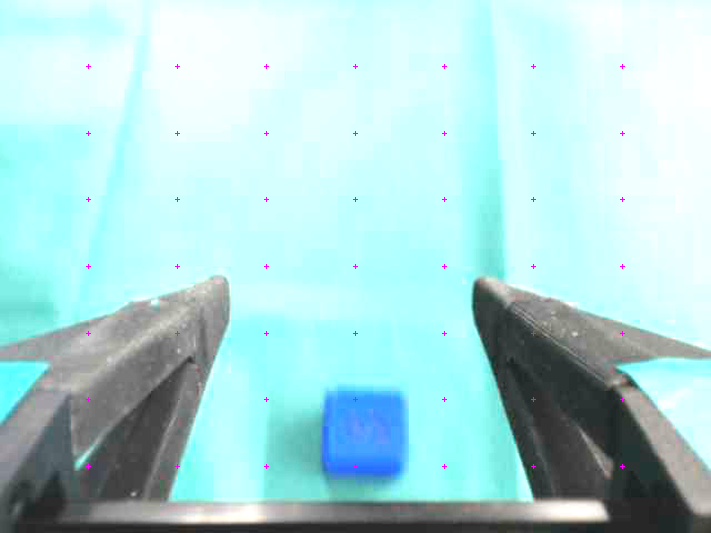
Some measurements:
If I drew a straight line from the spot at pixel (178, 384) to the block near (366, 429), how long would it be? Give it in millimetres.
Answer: around 194mm
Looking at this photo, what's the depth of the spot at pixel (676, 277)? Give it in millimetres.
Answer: around 402mm
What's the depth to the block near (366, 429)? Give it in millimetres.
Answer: around 321mm
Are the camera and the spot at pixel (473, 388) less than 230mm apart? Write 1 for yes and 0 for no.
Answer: 0
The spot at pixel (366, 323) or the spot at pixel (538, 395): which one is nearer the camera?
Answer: the spot at pixel (538, 395)
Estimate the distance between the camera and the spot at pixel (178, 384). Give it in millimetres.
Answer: around 139mm
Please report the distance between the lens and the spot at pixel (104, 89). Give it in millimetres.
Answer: around 446mm
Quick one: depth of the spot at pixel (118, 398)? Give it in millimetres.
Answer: around 103mm
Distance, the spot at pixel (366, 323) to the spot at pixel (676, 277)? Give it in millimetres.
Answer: around 180mm
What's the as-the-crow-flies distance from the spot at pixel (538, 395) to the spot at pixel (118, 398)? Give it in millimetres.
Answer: around 79mm
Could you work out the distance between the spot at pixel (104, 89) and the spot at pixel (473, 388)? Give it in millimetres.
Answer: around 290mm
